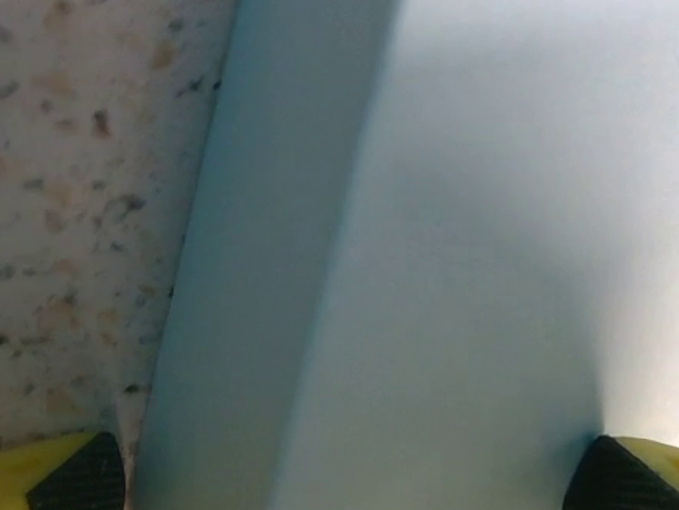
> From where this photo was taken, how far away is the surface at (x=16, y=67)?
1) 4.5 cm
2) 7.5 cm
2
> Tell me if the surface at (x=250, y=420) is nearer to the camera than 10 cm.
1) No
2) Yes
2
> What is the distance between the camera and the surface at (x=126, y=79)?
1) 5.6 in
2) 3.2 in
2
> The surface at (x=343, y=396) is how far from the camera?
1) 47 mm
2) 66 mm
2
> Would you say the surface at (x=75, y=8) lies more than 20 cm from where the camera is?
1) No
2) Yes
1
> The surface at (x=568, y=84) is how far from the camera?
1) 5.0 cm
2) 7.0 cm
2
